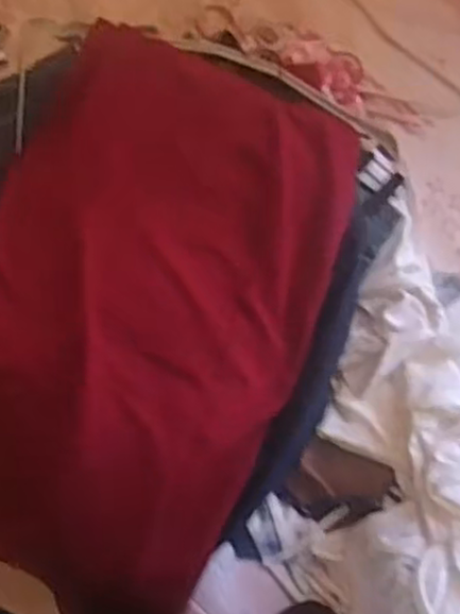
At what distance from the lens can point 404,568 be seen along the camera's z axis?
0.803 m

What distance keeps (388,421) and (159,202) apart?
1.148 ft

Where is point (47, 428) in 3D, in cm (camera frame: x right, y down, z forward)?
(-19.9, 13.4, 81.7)

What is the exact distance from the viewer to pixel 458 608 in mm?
782

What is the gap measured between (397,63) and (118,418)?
573 mm

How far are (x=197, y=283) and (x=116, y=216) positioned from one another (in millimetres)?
111

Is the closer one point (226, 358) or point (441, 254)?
point (226, 358)

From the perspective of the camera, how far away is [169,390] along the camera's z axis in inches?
32.99

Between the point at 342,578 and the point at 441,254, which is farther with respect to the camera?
the point at 441,254

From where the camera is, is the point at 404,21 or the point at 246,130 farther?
the point at 404,21

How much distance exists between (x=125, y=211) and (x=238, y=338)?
0.596 ft

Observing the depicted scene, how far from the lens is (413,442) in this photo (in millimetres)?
835

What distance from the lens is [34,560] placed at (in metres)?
0.869

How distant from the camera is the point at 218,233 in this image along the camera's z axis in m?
0.849

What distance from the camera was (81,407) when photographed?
0.814 metres

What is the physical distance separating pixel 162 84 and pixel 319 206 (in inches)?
8.26

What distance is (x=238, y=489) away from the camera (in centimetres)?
85.1

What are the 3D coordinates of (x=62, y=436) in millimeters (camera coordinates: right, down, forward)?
(-182, 141, 812)

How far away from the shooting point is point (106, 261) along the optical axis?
82.7 cm

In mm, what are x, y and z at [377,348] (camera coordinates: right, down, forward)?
(170, 51, 884)

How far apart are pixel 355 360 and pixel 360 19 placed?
0.431 m
